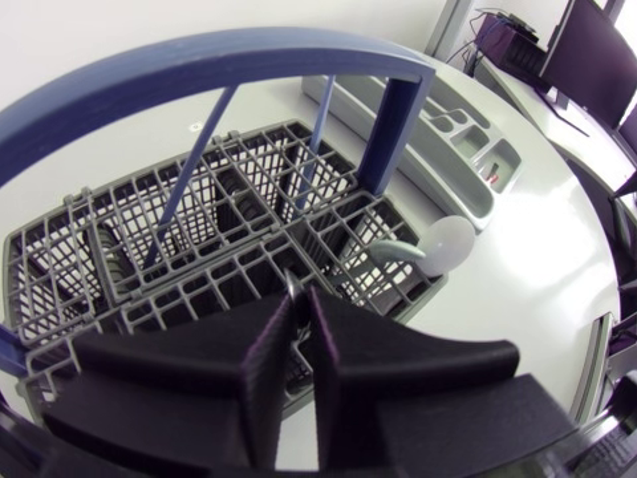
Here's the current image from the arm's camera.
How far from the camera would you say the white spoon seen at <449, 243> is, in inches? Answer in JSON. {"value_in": 5.4}
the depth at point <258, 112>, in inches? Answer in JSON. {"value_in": 15.2}
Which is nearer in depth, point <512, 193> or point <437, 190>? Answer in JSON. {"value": "point <437, 190>"}
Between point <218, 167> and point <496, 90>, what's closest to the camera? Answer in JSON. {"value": "point <218, 167>"}
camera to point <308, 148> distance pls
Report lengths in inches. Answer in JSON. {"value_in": 7.1}
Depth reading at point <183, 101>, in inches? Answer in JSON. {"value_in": 14.5}
